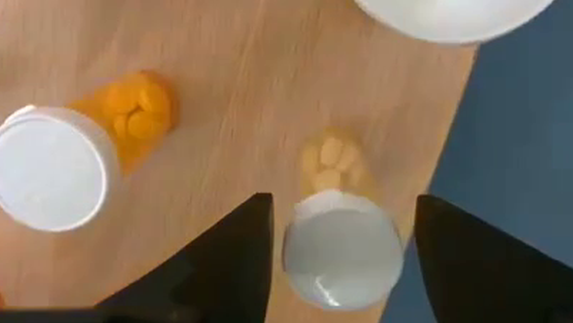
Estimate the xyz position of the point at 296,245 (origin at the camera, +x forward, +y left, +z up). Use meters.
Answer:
(0.099, -0.002, -0.018)

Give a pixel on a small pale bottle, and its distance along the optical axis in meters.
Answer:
(340,249), 0.100 meters

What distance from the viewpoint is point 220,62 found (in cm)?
15.9

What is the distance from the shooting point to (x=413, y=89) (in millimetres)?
161

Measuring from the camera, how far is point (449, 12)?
0.092 m

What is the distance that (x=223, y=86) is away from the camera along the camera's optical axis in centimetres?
16.3

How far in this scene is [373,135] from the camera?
0.549 ft

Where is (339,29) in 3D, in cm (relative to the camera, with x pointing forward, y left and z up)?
(15.4, -1.8, 4.5)

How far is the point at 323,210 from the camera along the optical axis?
0.323ft

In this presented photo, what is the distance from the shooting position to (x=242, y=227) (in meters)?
0.084

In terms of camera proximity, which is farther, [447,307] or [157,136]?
[157,136]

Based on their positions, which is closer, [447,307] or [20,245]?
[447,307]

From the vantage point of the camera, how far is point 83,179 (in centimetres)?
10.4

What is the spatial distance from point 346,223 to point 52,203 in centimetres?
6.6

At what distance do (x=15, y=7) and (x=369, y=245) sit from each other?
0.456 ft

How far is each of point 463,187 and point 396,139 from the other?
3.37 inches

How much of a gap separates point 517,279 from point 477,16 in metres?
0.053
